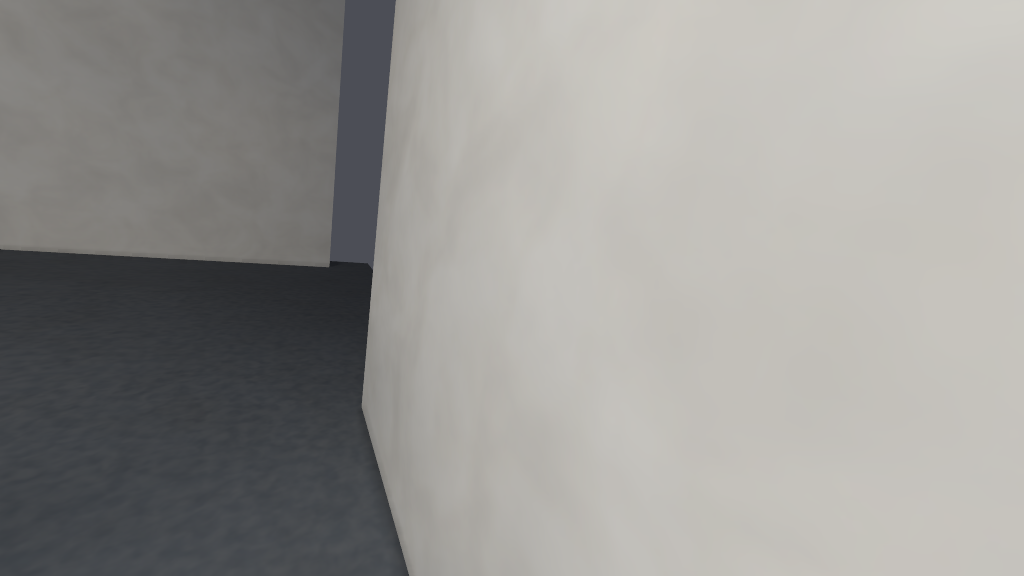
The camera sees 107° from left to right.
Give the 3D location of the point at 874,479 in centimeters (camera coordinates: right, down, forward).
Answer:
(20.6, 10.9, 21.7)

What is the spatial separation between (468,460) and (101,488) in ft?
3.910

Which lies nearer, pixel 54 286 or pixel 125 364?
pixel 125 364

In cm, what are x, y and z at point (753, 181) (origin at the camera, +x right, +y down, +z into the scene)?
(17.7, -7.8, 28.0)

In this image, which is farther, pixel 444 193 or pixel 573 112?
pixel 444 193

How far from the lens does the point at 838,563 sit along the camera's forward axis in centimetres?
23.0

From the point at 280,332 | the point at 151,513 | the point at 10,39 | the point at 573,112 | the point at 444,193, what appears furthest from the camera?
the point at 10,39

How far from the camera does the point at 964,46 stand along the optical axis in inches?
7.60

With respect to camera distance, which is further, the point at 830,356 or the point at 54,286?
the point at 54,286

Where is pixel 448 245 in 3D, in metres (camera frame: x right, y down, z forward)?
(-0.136, -0.091, 0.819)

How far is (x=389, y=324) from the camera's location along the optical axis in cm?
127.5

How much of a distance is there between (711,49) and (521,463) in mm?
520

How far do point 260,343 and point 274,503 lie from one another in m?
1.259

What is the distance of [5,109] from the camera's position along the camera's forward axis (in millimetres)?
2815

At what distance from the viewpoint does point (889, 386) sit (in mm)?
213

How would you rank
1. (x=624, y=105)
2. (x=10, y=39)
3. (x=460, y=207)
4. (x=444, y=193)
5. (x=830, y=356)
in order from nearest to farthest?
1. (x=830, y=356)
2. (x=624, y=105)
3. (x=460, y=207)
4. (x=444, y=193)
5. (x=10, y=39)

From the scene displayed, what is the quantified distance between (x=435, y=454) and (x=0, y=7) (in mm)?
4544

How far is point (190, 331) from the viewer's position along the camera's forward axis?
2135mm

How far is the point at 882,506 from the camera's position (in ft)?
0.701

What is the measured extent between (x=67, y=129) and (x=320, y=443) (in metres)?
3.662

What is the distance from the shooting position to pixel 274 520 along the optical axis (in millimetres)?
1080

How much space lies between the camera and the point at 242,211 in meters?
3.654

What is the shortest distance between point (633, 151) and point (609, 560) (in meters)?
0.415
